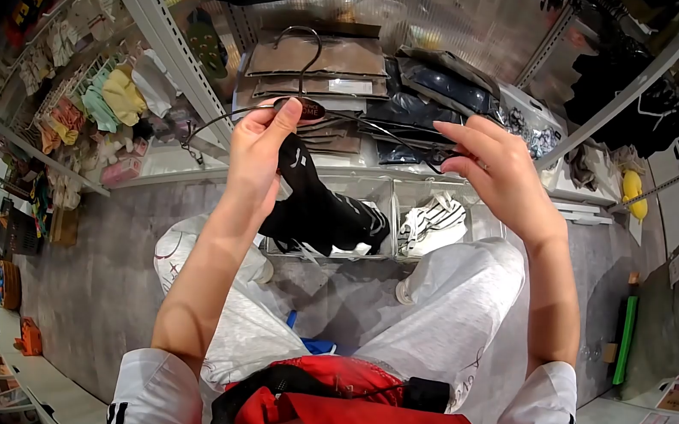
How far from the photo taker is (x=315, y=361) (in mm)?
384

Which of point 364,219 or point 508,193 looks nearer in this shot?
point 508,193

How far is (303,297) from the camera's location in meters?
0.804

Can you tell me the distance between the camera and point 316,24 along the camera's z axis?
22.39 inches

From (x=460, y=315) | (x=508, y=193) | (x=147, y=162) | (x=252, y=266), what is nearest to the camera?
(x=508, y=193)

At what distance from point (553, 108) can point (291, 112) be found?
3.524ft

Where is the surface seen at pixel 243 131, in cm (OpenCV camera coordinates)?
(-8.8, -7.4, 22.3)

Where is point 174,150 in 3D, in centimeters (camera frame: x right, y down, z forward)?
(-60.4, -23.2, 81.5)

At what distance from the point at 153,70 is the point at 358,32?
0.519 meters

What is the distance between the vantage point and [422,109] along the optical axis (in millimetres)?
599

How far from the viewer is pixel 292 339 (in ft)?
1.524

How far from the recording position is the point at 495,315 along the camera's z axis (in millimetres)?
334

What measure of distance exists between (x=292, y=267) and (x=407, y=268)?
0.369m

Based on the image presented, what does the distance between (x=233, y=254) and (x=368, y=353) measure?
33.2cm

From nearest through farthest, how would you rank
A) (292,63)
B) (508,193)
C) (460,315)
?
(508,193), (460,315), (292,63)

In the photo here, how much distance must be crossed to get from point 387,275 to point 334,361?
46.8 cm

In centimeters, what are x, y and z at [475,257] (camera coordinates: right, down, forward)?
(22.9, 7.5, 40.0)

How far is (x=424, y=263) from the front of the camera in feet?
1.844

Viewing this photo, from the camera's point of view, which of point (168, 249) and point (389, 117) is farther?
point (389, 117)

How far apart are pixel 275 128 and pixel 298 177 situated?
3.42 inches

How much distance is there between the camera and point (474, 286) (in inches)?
14.23

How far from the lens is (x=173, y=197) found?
889 millimetres

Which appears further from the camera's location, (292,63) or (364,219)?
(292,63)
